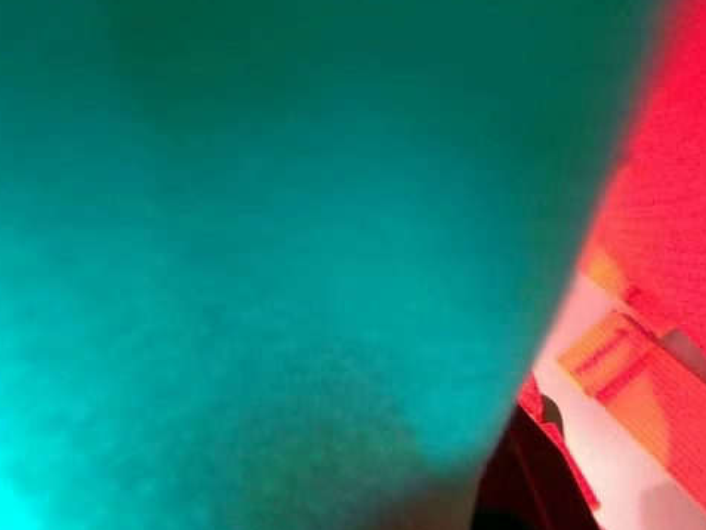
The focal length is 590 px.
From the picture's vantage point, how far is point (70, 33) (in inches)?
1.97

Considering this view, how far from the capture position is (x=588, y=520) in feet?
0.212

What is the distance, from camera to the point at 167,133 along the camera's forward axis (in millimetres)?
54

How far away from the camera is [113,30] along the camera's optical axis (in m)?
0.052

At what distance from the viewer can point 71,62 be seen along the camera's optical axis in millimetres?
50

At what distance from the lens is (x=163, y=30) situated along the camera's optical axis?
0.181 feet

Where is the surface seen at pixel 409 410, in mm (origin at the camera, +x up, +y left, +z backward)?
(-15, -6, -59)

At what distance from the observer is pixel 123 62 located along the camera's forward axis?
5.3cm

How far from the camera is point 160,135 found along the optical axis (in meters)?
0.053

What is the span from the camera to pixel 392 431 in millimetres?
58
